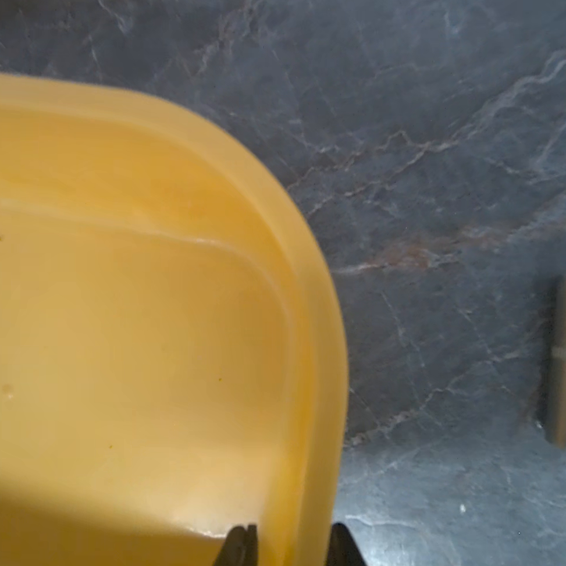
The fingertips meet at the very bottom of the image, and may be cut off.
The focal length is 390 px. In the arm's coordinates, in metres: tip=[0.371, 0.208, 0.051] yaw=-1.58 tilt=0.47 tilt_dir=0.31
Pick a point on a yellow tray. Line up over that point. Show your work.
Yellow tray: at (45, 353)
Where the gripper would land: (290, 544)
Offset right in the image ≈ -0.096 m
Offset up in the image ≈ 0.038 m
Image right, in the arm's axes = (cos(yaw), sin(yaw)) = (cos(-1.58), sin(-1.58)) = (-0.009, -1.000)
Image up, in the arm's axes = (-sin(yaw), cos(yaw)) = (1.000, -0.009)
Move = offset right * image right + offset up * image up = -0.096 * (-0.009, -1.000) + 0.038 * (1.000, -0.009) = (0.039, 0.096) m
Goal = tip + move = (0.371, 0.208) + (0.039, 0.096) = (0.410, 0.304) m
Distance to move = sqrt(0.039^2 + 0.096^2) = 0.104 m
Lined up before the move (within 0.02 m)? 0.104 >= 0.02, so no
